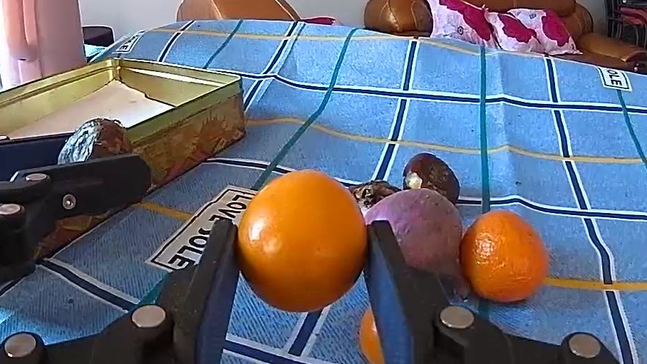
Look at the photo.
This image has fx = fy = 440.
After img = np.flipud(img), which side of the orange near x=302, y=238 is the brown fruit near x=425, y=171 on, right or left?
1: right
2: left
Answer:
1: right
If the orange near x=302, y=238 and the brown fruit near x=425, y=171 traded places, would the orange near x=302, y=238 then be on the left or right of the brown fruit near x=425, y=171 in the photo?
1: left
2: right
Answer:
2: right
